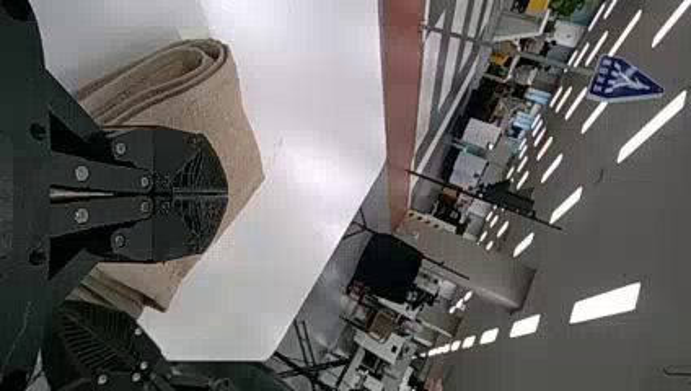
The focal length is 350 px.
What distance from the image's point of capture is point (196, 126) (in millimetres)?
281

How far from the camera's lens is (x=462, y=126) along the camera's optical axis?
26.292 ft

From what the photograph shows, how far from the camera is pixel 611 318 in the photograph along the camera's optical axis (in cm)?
327.7

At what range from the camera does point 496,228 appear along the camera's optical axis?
8.355 m

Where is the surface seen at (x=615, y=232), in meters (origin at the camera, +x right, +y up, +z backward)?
(2.970, -0.420, -3.850)

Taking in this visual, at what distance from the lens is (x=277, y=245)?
0.610 metres

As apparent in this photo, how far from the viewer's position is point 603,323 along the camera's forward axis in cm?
337.3

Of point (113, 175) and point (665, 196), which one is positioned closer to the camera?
point (113, 175)

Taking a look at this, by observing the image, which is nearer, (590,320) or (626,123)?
(590,320)

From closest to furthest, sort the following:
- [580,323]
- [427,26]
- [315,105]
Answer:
[315,105] < [427,26] < [580,323]

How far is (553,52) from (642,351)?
889.1cm

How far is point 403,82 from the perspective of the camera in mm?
3563

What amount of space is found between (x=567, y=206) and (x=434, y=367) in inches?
193.40

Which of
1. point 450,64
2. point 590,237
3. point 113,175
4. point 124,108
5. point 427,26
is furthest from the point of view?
point 450,64

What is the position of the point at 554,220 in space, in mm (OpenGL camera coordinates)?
(3423, -436, -5738)

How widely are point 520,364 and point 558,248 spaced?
173.8 centimetres

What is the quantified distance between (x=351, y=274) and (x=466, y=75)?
14.001 ft

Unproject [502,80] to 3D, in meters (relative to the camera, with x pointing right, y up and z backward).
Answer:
(3.430, 2.482, -7.668)

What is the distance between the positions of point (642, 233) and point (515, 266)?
8.849ft

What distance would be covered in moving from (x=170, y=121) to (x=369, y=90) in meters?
0.488

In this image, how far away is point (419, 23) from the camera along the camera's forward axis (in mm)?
3261

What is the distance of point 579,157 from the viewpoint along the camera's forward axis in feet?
19.287

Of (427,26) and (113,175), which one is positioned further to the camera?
(427,26)
